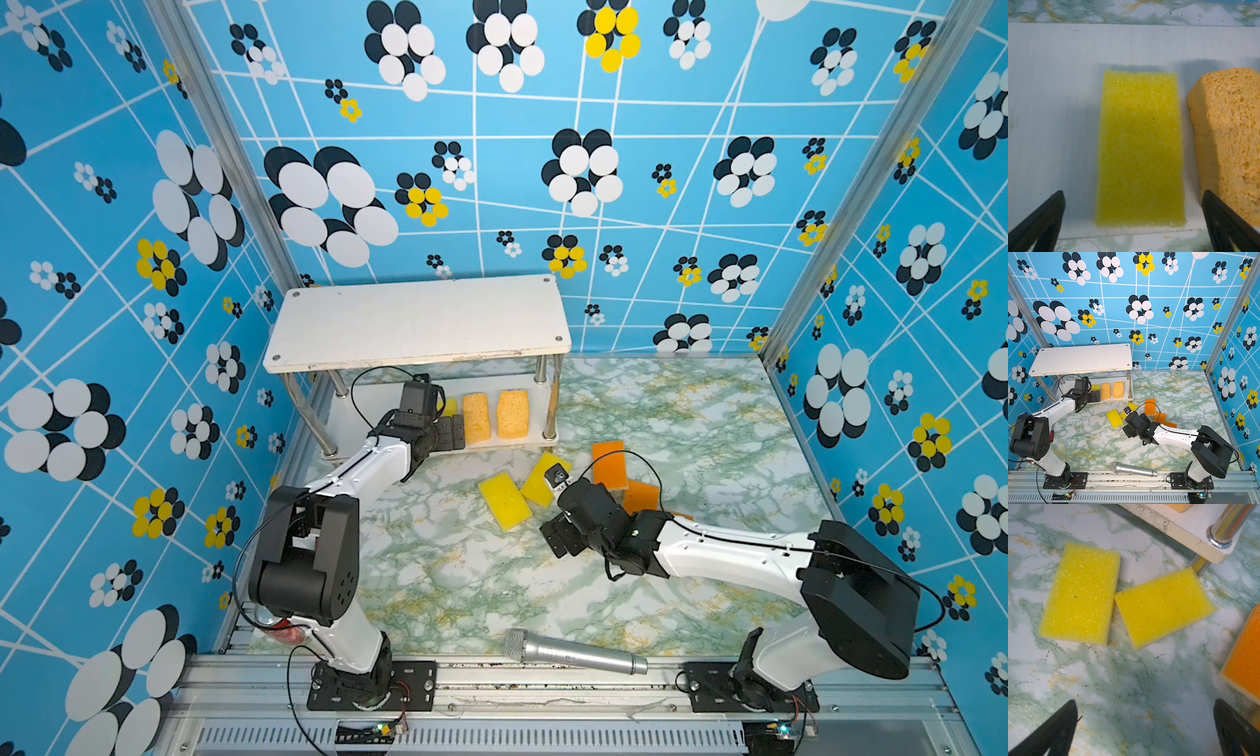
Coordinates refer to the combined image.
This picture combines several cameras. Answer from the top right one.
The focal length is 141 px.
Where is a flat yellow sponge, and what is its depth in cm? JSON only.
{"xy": [1140, 148], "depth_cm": 11.2}
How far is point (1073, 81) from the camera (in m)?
0.145
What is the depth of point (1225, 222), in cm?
7.2
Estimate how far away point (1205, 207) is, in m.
0.091
